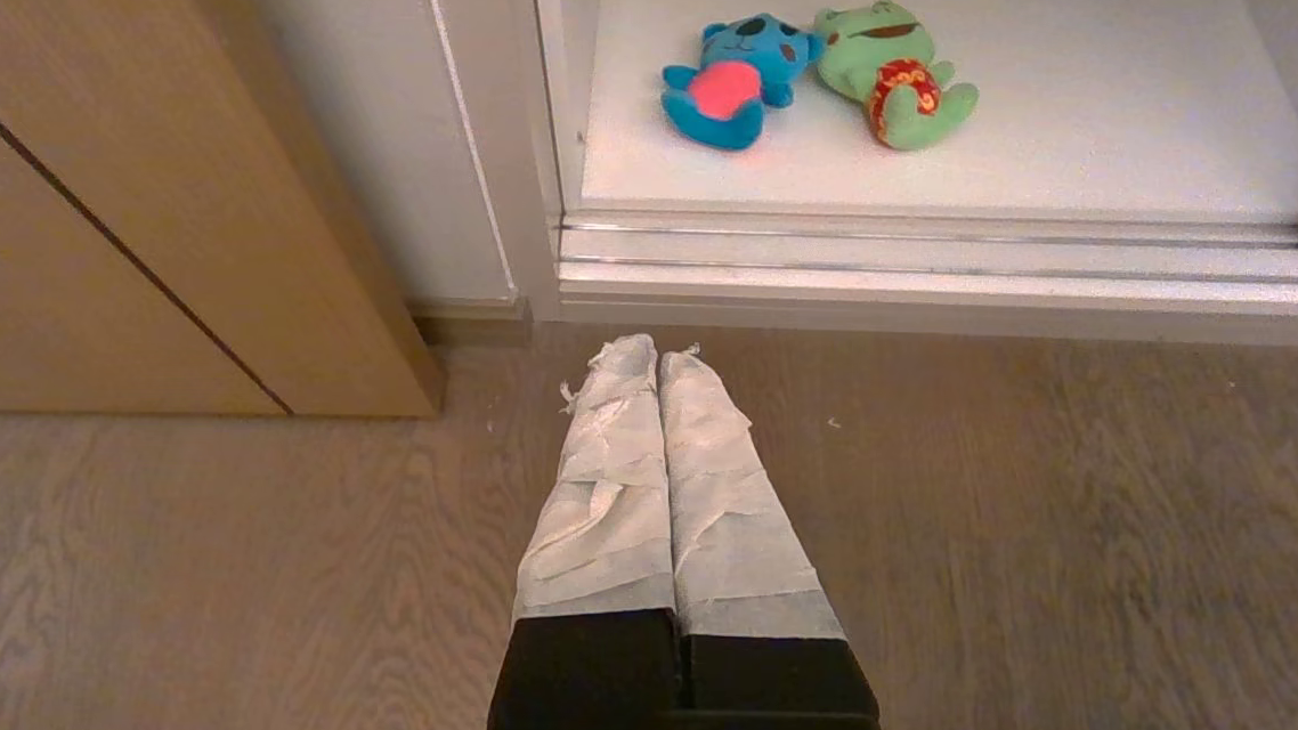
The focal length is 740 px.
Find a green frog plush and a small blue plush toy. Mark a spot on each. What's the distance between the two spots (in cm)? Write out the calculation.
Green frog plush: pixel (879, 69), depth ≈ 79.3 cm
Small blue plush toy: pixel (757, 51), depth ≈ 79.2 cm
Offset across the image ≈ 13.4 cm
Depth offset = 79.3 - 79.2 = 0.1 cm
Straight-line distance = √(offset across the image² + depth offset²) = √(13.4² + 0.1²) = 13.4 cm
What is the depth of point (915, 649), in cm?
68.7
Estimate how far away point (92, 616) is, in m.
0.76
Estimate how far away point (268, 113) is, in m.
0.41
